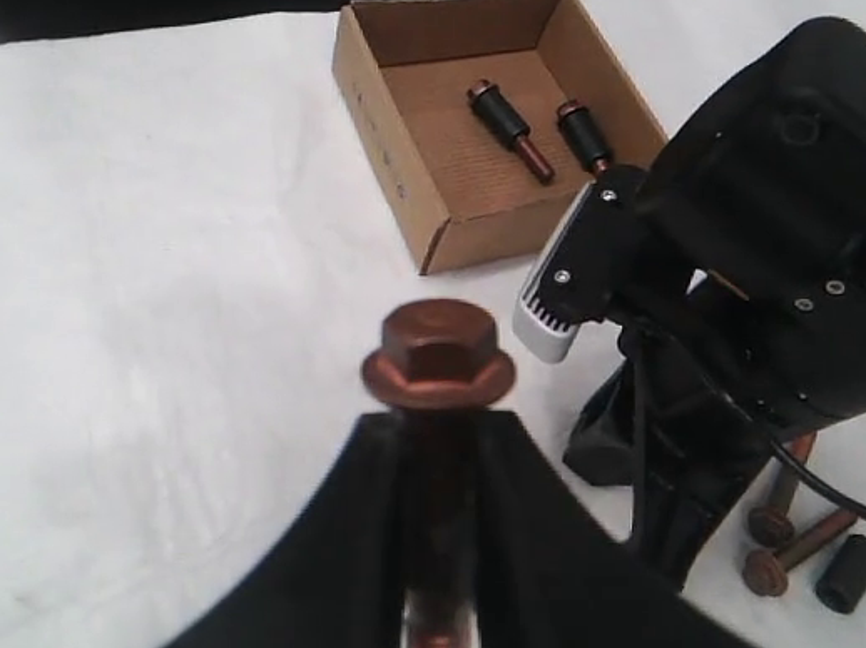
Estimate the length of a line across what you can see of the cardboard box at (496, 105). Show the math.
True span ≈ 15.5 cm
Opposite edges: (370, 160), (614, 54)
Span in the image = √((614 - 370)² + (160 - 54)²) = 266 px
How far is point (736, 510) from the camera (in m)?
0.397
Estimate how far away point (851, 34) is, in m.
0.200
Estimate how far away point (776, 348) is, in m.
0.220
